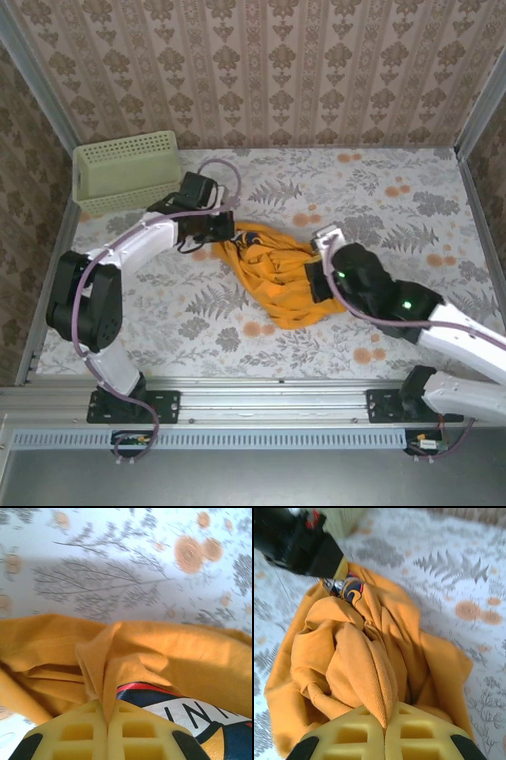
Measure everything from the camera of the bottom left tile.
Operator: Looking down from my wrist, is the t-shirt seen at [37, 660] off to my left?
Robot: Yes
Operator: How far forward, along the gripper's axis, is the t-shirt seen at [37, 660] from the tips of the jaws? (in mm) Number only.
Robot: 63
